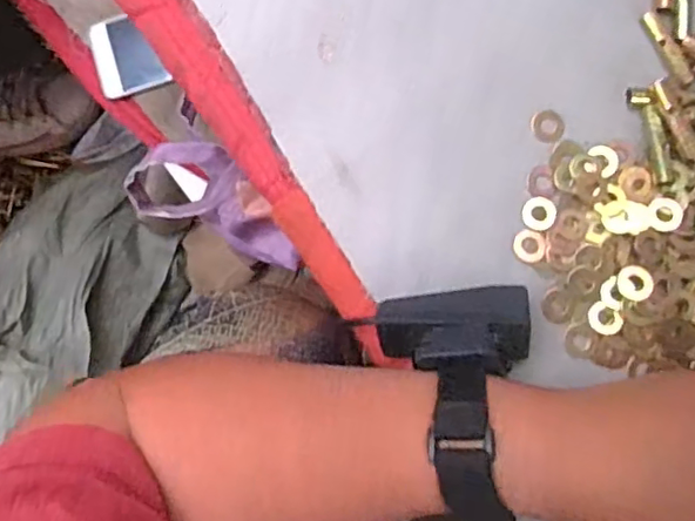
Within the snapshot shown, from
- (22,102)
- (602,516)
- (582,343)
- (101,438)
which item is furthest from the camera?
(22,102)

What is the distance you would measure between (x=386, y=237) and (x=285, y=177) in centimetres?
6.1

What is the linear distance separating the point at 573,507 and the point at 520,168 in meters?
0.159

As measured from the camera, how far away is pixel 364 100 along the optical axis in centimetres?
33.4

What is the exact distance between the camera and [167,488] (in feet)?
0.985

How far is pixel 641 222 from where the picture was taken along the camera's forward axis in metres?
0.322

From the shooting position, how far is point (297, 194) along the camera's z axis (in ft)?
1.112

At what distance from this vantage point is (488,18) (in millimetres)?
335

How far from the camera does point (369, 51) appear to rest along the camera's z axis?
0.333 meters

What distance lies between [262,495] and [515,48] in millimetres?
246

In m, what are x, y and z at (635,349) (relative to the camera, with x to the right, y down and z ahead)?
(0.143, 0.043, 0.327)

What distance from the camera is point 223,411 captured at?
30.5 centimetres

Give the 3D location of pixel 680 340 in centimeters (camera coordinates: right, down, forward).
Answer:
(16.3, 3.9, 32.3)

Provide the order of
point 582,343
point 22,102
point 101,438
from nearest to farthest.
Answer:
point 101,438 < point 582,343 < point 22,102

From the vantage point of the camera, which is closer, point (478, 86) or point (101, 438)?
point (101, 438)

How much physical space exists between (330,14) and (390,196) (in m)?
0.099

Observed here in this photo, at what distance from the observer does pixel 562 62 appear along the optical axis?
333 mm

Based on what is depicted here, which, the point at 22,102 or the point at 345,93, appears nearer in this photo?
the point at 345,93

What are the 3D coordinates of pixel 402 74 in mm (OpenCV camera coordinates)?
(29, -97, 335)

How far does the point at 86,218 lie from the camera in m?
0.893

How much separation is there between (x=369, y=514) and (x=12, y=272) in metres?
0.757

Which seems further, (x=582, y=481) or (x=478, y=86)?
(x=478, y=86)

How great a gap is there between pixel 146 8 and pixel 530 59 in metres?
0.207
